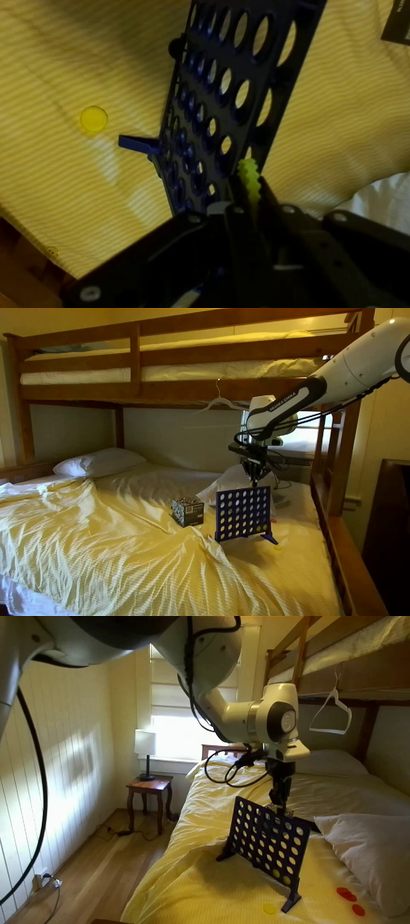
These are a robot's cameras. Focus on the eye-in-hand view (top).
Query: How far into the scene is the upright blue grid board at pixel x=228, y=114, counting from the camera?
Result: 0.189 m
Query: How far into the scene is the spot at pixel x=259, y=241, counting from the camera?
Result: 0.100 m
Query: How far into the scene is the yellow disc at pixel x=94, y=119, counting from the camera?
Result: 0.379 m
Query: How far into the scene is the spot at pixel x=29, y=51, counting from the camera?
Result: 0.332 m
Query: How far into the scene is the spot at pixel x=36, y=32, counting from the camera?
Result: 0.326 m
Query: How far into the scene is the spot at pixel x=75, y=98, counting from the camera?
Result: 0.364 m
